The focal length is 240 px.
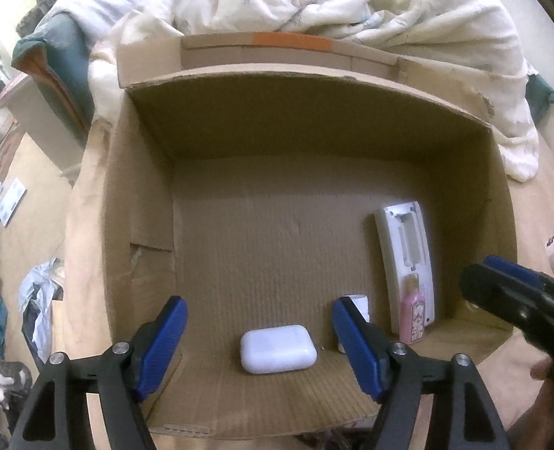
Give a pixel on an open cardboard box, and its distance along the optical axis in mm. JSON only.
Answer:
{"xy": [145, 222], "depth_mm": 131}

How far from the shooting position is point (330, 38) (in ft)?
0.774

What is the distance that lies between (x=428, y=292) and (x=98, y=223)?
352mm

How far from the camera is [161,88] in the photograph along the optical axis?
4.07 inches

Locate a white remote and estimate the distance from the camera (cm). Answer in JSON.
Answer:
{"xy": [406, 266], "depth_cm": 19.1}

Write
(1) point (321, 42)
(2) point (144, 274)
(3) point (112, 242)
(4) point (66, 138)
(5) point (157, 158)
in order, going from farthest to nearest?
(4) point (66, 138) → (1) point (321, 42) → (5) point (157, 158) → (2) point (144, 274) → (3) point (112, 242)

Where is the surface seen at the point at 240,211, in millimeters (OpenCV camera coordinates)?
(-30, -11, 200)

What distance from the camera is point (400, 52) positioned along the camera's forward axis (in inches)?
10.47

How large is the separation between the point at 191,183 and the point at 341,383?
0.638 ft

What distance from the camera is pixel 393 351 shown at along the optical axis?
0.237 ft

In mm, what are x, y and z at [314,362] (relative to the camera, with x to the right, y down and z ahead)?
(31, 107, 166)

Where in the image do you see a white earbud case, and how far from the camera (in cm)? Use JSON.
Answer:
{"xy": [277, 349], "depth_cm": 15.4}

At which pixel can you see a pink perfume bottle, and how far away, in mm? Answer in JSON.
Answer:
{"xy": [413, 315], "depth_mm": 170}

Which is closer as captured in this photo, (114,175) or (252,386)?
(114,175)

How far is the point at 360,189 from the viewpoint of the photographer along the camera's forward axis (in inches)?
8.56

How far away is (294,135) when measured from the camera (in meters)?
0.177

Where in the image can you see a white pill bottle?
(361, 304)

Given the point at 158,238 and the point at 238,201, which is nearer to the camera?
the point at 158,238

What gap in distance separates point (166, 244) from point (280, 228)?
3.65 inches

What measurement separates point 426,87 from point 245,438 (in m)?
0.358

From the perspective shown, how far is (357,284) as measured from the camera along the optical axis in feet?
0.657

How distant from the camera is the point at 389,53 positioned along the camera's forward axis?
0.816ft
